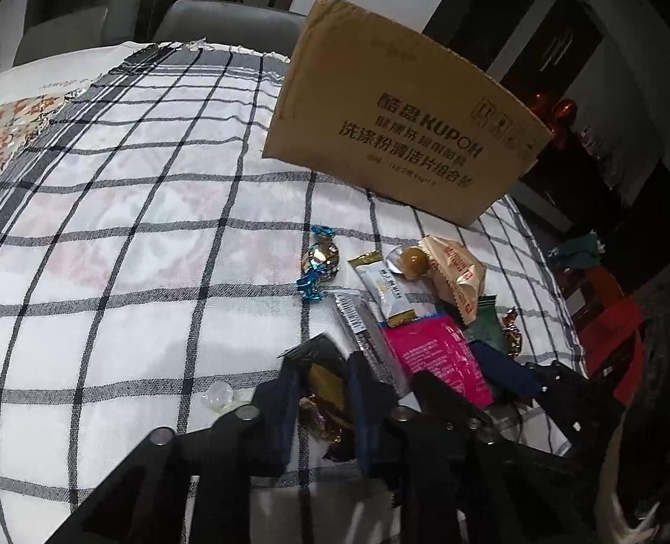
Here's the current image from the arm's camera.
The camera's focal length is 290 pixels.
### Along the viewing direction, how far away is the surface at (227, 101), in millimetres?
279 millimetres

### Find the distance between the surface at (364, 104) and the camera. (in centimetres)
18.4 centimetres

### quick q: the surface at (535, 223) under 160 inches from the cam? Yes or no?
yes

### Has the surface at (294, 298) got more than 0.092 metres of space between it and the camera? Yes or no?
yes

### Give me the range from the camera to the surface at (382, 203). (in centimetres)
25.7 centimetres

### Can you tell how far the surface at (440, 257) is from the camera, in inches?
7.4 inches

